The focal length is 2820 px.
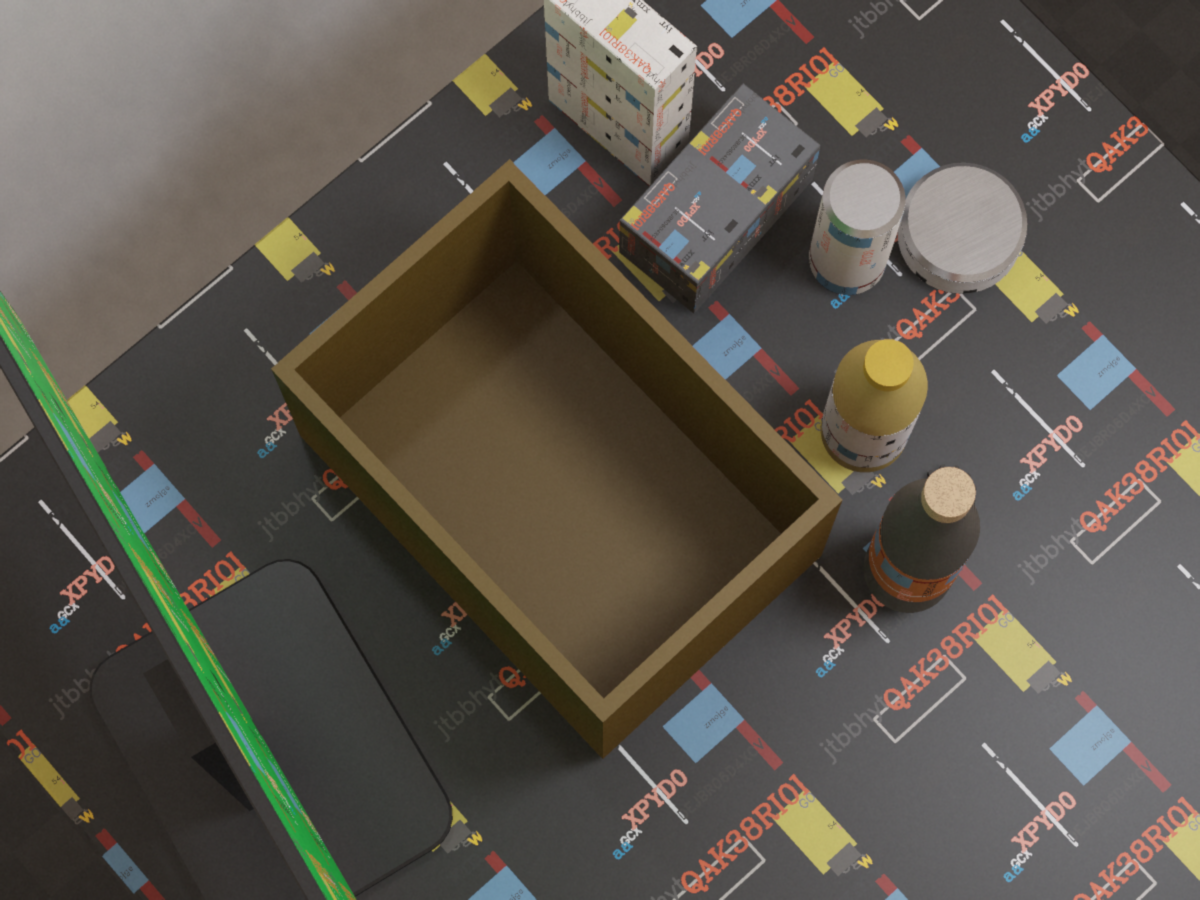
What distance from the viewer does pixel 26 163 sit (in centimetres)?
213.6

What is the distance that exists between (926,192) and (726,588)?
0.36 metres

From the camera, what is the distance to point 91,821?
1.84 metres

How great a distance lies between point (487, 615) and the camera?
69.81 inches

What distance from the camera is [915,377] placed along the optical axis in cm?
176.8

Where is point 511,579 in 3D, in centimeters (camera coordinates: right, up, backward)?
(-5.9, -8.6, -187.7)

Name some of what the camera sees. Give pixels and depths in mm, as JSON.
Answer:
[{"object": "box", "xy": [622, 79], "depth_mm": 1796}, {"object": "can", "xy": [856, 226], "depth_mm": 1797}]

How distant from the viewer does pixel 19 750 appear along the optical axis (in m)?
1.85

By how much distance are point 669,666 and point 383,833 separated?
0.799 ft

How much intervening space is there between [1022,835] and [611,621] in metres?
0.30

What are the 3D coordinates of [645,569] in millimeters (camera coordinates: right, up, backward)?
(30, -80, -1878)

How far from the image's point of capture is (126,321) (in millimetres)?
2562

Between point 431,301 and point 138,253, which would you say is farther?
point 138,253

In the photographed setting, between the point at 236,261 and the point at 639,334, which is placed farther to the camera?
the point at 236,261

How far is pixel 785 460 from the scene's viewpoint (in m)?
1.72

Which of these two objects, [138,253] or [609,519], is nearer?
[609,519]

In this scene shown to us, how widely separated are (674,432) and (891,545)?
21.7 centimetres

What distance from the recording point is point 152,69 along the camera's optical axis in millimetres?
2167
